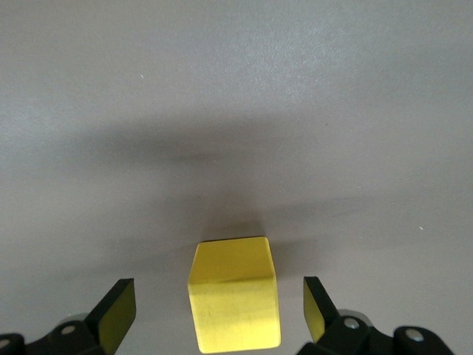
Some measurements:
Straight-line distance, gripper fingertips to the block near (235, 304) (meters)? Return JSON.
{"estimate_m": 0.015}
